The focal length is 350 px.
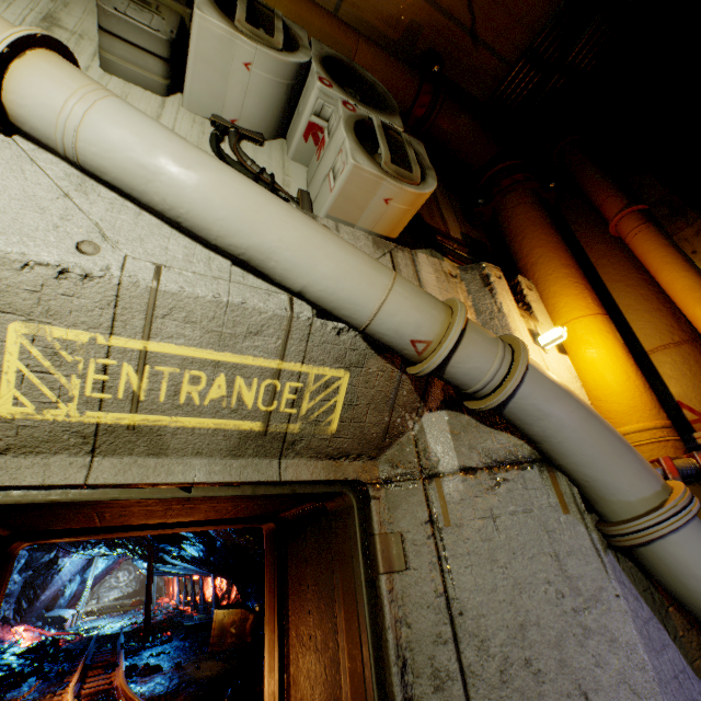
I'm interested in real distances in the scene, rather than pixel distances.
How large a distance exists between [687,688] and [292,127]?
168 inches

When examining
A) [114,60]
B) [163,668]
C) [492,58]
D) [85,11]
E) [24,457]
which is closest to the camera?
[24,457]

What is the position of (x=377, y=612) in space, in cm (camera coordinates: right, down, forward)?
(14, 140, 187)

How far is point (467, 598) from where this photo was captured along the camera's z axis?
183cm

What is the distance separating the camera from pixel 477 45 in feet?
13.7

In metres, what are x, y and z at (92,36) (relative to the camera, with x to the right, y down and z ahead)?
(-1.86, -2.27, 2.53)

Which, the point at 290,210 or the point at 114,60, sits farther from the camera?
the point at 114,60

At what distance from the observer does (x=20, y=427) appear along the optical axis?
1.40 meters

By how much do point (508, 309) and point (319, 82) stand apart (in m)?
2.17

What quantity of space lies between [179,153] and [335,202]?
45.6 inches

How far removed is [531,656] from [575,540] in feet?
1.96

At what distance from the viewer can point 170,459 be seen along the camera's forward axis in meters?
1.68

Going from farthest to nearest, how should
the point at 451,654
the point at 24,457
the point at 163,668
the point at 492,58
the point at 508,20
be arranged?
the point at 163,668 → the point at 492,58 → the point at 508,20 → the point at 451,654 → the point at 24,457

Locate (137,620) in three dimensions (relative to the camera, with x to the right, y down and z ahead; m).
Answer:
(-11.00, 13.94, 18.09)

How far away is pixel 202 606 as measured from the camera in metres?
15.6

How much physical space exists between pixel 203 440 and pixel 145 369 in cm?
44

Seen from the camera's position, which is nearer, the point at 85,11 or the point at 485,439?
the point at 485,439

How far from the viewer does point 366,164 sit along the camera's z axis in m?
2.27

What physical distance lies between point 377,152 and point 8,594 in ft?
80.6

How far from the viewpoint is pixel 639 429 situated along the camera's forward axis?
2.42m

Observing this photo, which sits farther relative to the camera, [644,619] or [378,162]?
[378,162]

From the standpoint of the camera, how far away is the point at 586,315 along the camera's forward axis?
2867 mm

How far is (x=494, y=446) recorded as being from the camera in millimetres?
2170
